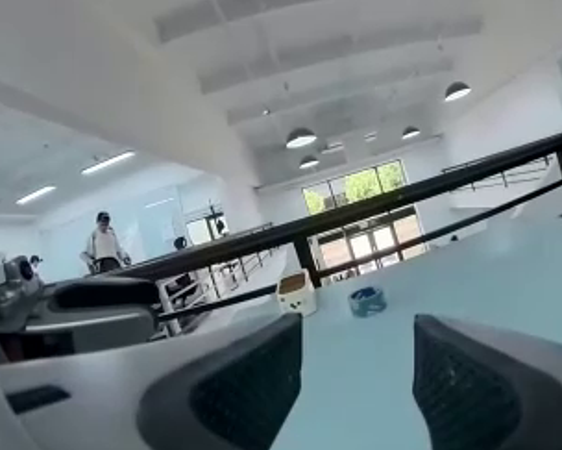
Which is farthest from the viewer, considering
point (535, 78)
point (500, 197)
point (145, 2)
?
point (500, 197)

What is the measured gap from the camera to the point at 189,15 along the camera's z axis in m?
3.03

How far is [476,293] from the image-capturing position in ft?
1.76

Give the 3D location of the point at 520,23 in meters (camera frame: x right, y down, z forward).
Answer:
(4.038, -3.453, 2.894)

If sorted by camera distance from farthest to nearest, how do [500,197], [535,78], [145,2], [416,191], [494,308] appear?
[500,197] → [535,78] → [145,2] → [416,191] → [494,308]

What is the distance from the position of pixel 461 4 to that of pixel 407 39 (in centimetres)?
114.9

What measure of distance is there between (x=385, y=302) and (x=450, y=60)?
650.3 centimetres

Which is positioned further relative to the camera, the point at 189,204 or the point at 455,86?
the point at 189,204

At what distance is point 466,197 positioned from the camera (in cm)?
625.0

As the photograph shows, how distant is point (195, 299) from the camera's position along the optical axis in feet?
13.34

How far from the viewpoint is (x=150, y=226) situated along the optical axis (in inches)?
223.80

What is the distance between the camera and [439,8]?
3.26 meters

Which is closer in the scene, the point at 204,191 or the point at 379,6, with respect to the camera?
the point at 379,6

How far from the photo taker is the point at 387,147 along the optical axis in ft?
19.58

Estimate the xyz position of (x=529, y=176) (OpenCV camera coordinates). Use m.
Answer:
(4.994, -0.815, 4.204)

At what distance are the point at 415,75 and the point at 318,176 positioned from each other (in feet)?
10.24

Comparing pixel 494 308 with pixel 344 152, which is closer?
pixel 494 308

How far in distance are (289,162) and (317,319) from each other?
590.4 centimetres

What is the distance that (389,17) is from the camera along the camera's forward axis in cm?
347.5

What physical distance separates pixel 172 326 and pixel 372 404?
2.76 m

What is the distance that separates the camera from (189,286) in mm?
3959

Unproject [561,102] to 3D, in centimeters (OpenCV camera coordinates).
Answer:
(463.2, -192.2, 289.6)

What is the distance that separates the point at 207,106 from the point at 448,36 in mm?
4723
